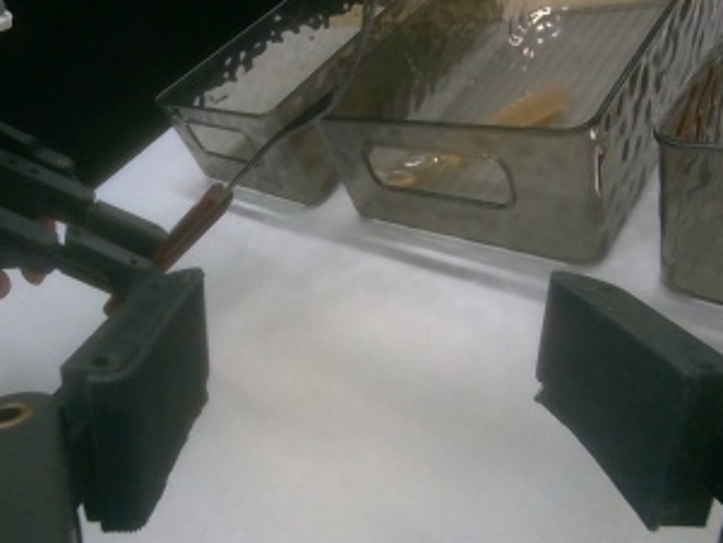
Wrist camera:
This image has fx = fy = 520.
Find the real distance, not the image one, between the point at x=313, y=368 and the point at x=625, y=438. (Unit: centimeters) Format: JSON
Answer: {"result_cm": 19.5}
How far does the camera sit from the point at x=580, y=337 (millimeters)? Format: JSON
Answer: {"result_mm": 88}
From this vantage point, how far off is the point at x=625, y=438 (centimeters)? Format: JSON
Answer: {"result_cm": 7.9}
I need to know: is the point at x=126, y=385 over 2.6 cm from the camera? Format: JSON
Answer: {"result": true}
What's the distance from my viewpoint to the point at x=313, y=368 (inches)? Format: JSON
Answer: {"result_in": 10.3}
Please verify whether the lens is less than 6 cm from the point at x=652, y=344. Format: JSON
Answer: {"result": false}
